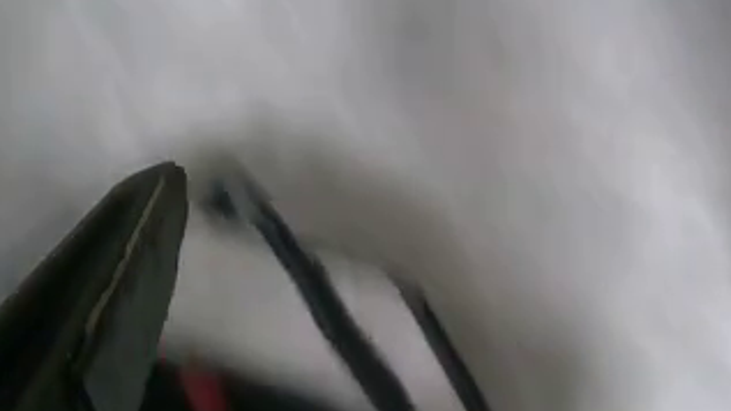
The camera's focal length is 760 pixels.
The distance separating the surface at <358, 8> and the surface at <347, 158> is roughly 16.7 cm.
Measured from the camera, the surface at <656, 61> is 73.5 cm away.
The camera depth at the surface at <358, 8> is 82.7 cm.
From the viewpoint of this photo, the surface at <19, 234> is 88.2 cm away.
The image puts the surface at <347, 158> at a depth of 80.5 cm.
